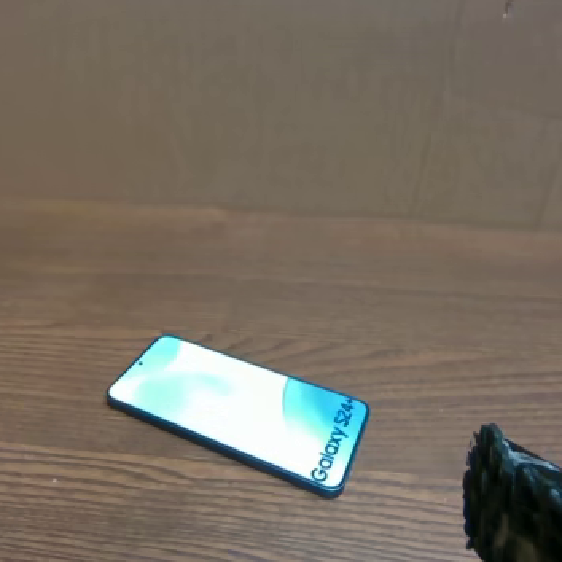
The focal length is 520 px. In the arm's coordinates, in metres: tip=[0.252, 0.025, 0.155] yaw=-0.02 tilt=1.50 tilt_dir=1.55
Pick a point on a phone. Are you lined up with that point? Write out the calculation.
Phone: pixel (282, 424)
Going straight down, the gripper lands: below the picture
Error right in the picture ≈ 0.041 m
Error up in the picture ≈ 0.161 m
Picture right, in the arm's axes = (cos(yaw), sin(yaw)) = (cos(-0.02), sin(-0.02)) = (1.000, -0.020)
Picture up, in the arm's axes = (-sin(yaw), cos(yaw)) = (0.020, 1.000)
Move = error right · picture right + error up · picture up = 0.041 · (1.000, -0.020) + 0.161 · (0.020, 1.000) = (0.044, 0.160) m
Goal = tip + move = (0.252, 0.025) + (0.044, 0.160) = (0.296, 0.185) m
Distance to move = √(0.044² + 0.160²) = 0.166 m
Lined up (within 0.02 m)? 0.166 ≥ 0.02, so no
